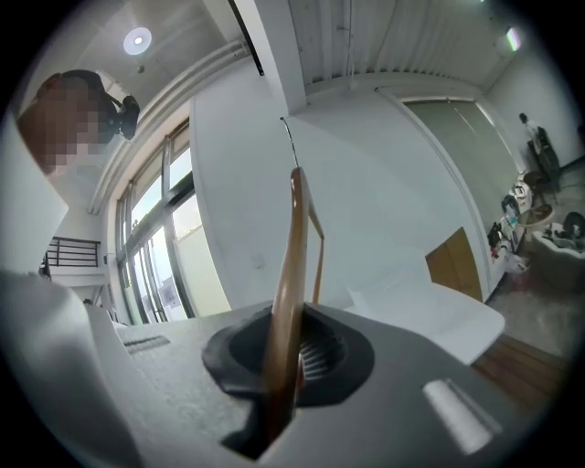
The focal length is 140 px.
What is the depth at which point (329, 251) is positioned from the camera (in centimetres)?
92.9

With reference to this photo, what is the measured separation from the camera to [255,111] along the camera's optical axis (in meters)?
1.272

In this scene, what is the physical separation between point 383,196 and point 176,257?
2.498 metres

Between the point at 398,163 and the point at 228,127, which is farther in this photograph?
the point at 228,127

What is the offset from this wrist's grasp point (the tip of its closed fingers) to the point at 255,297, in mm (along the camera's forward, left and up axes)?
(883, 278, -441)

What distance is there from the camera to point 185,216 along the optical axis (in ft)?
5.548

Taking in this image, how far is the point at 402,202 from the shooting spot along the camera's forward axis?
0.898m

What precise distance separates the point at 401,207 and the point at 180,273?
2590 mm

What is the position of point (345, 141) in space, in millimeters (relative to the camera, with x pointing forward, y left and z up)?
(1047, -467, 821)

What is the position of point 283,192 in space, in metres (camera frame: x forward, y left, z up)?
(1.065, 0.069, 0.327)

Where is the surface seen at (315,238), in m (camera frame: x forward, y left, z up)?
(0.958, -0.164, -0.032)

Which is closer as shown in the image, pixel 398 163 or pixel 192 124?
pixel 398 163

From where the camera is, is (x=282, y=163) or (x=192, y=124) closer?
(x=282, y=163)

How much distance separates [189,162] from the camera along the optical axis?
1.849 metres

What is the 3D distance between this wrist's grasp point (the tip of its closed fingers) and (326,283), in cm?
87.8

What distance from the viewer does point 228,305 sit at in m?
1.352

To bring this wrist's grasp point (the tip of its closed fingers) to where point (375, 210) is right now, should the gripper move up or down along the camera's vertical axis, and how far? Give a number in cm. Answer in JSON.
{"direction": "up", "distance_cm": 22.2}

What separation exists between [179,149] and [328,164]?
9.838 feet

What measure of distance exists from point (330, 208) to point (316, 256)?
0.357 meters

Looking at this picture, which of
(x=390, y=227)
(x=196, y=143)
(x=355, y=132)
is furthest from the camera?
(x=196, y=143)

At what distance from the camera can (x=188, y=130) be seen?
2.126 m

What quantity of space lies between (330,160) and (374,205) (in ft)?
1.647

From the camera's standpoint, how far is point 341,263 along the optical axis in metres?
0.902

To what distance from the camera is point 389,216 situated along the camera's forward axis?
89.9 centimetres

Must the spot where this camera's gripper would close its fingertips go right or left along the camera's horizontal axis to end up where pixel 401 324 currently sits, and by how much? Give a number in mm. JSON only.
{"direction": "right", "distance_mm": 330}

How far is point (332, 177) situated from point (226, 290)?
4.057 feet

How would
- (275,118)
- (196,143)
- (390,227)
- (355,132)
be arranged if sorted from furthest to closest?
(196,143) > (275,118) > (355,132) > (390,227)
